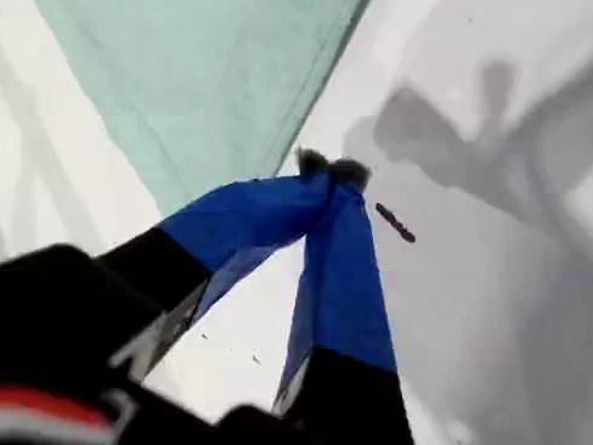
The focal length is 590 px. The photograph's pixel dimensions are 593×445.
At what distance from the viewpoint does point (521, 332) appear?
182 millimetres

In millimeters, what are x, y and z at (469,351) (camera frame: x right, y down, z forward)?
(58, 43, 197)

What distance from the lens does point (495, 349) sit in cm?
19.0

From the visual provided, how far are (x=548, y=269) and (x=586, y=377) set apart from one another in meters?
0.032

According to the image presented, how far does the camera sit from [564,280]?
170mm

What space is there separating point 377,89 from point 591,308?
0.098 m

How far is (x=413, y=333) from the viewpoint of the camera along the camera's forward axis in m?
0.213

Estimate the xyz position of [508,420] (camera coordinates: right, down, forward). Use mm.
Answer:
(68, 64, 189)

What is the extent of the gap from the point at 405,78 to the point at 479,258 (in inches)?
2.53

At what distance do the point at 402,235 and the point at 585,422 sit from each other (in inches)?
3.17

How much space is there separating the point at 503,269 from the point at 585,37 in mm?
70

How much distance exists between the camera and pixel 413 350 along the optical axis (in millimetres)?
214

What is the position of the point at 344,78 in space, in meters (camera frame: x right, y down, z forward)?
(0.017, -0.052, 0.217)

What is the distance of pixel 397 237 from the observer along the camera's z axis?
21.1 cm

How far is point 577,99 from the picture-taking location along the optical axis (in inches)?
6.27

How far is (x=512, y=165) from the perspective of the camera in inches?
6.92

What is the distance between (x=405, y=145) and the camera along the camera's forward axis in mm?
203

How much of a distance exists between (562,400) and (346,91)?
4.91 inches
